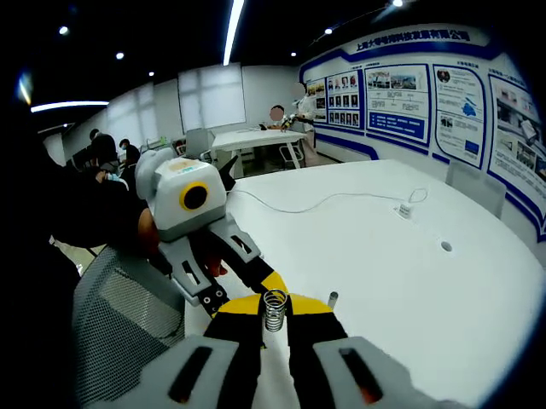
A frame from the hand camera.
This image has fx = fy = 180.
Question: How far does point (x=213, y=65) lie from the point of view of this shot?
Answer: 3136 mm, roughly.

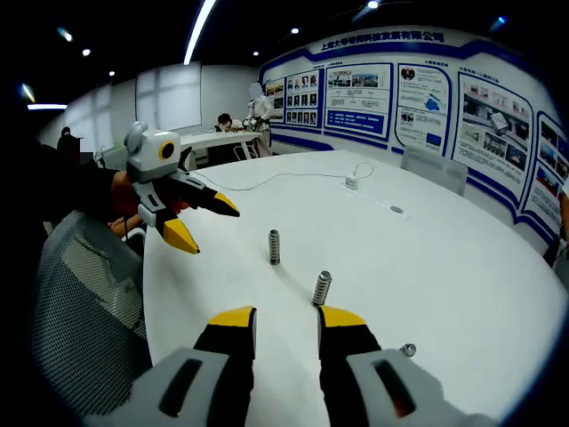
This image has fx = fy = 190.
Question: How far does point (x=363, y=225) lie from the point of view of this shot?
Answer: 390 mm, roughly.

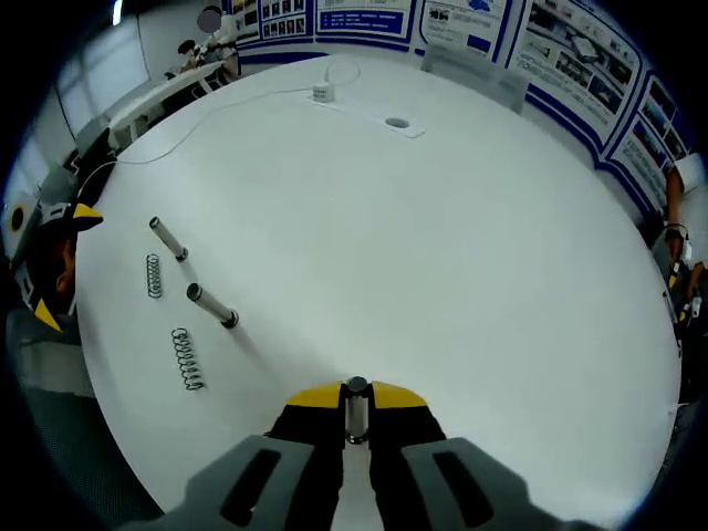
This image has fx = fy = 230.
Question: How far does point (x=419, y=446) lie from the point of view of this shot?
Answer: 51 mm, roughly.

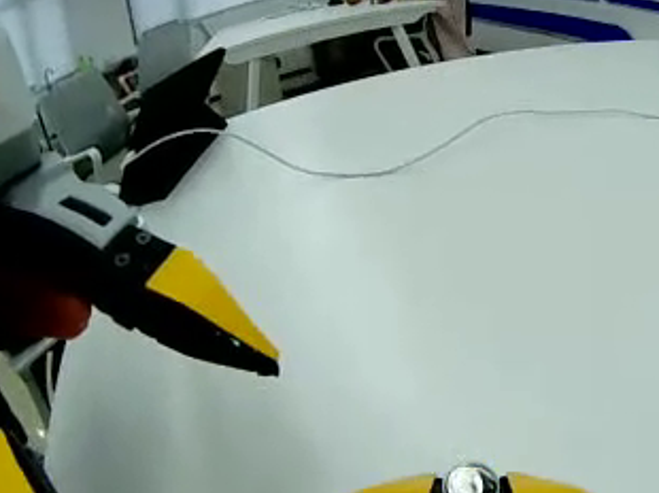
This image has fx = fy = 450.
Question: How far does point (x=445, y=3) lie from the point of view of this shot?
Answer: 1991 mm, roughly.

